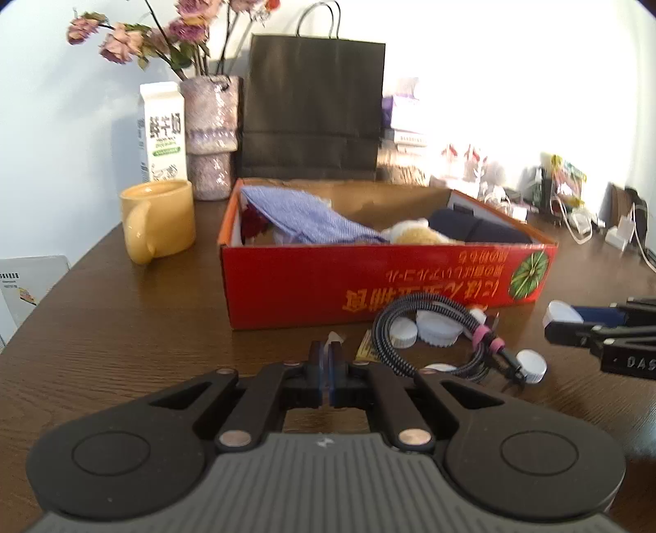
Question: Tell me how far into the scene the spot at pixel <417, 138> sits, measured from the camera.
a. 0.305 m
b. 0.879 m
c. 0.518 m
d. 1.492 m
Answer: c.

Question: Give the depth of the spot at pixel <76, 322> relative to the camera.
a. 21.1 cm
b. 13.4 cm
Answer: a.

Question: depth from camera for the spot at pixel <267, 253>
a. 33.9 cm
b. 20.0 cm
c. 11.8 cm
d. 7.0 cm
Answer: b.

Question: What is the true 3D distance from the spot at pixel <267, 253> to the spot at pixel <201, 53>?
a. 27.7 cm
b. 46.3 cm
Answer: b.

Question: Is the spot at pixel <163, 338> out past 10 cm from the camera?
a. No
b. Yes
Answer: b.

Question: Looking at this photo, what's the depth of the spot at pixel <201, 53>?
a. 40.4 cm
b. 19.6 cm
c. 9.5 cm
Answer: a.

